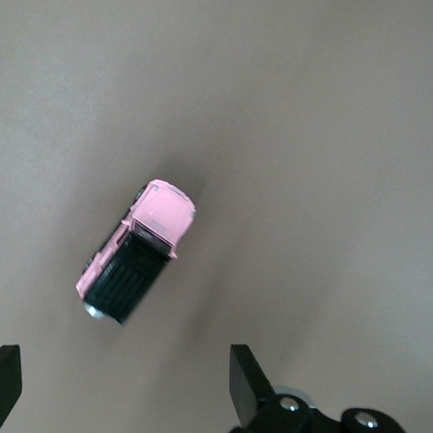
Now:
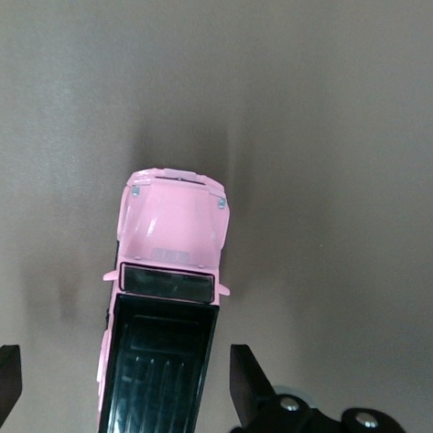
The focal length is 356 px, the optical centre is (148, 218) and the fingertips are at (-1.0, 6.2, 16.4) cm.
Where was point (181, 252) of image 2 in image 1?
[163, 227]
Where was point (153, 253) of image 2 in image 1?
[150, 221]
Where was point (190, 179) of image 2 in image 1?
[182, 196]
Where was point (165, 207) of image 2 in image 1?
[165, 203]
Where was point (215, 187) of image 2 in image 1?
[191, 205]
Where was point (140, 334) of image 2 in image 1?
[130, 253]
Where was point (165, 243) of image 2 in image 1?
[157, 219]
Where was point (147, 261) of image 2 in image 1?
[146, 224]
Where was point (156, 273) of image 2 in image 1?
[148, 231]
